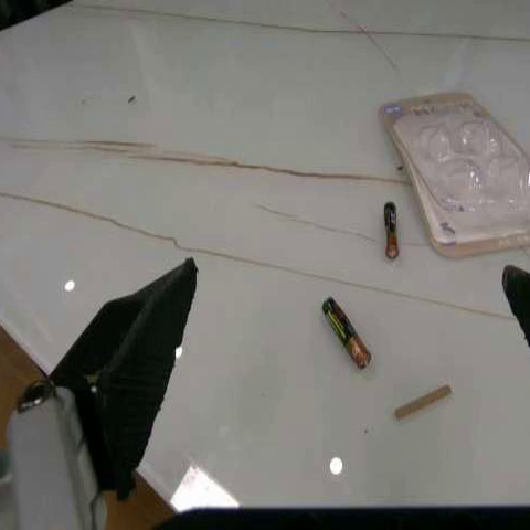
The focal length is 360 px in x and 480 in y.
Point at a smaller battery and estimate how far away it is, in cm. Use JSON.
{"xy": [389, 231], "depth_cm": 27.6}
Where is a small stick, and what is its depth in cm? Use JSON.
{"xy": [422, 403], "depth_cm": 20.5}
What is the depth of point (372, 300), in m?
0.250
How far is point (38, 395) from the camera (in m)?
0.067
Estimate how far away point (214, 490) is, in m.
0.188
